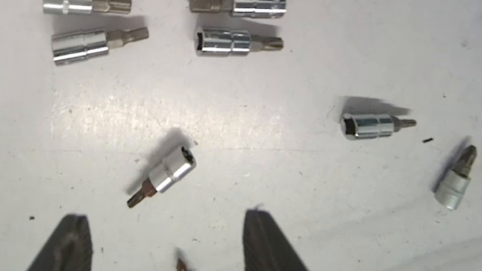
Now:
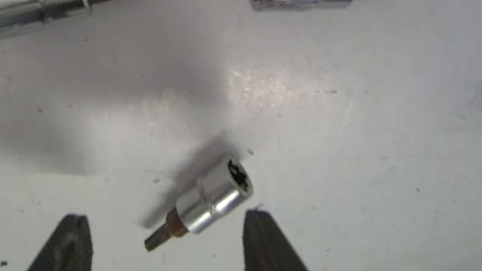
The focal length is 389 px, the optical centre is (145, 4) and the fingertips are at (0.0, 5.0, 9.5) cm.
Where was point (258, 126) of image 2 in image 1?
[200, 126]
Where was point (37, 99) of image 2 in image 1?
[69, 104]
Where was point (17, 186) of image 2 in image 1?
[48, 161]
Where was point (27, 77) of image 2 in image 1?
[65, 89]
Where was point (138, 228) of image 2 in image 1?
[123, 194]
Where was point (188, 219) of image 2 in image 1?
[156, 183]
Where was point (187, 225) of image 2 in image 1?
[156, 187]
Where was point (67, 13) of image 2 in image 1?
[96, 54]
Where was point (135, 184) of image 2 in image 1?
[123, 162]
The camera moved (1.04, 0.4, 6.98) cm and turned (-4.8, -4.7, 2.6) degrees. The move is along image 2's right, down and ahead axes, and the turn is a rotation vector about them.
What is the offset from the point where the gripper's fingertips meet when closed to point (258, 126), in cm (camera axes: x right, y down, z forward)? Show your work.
In image 1: (200, 126)
Lens distortion: small, but non-square pixels can throw off triangulation
Depth by eye ≈ 10.7 cm
Right of the camera ≈ 3.1 cm
Down from the camera ≈ 3.1 cm
Offset = (right, down, depth) − fingertips = (3.1, 3.1, 10.7) − (0.0, 5.0, 9.5) = (3.1, -1.9, 1.2) cm
Between the fingers? no
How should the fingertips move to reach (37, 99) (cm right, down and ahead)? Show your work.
In image 1: (69, 104)
Lens distortion: small
With the camera's turn undone = (69, 104) rotated by (4.8, 4.7, -2.6) degrees = (106, 71)
Disparity in x = 106 − 37 = 69 px
Pixels from centre = 106 − 145 = -39 px
Depth = (focal length × move right − pixels from centre × move ahead) / disparity = (389 × 1.04 − (-39) × 6.98) / 69 = (404.56 − (-272.22)) / 69 = 676.78 / 69 = 9.8 cm
Right of the camera ≈ -2.7 cm
Down from the camera ≈ 2.2 cm
Offset = (right, down, depth) − fingertips = (-2.7, 2.2, 9.8) − (0.0, 5.0, 9.5) = (-2.7, -2.8, 0.3) cm
Between the fingers? no
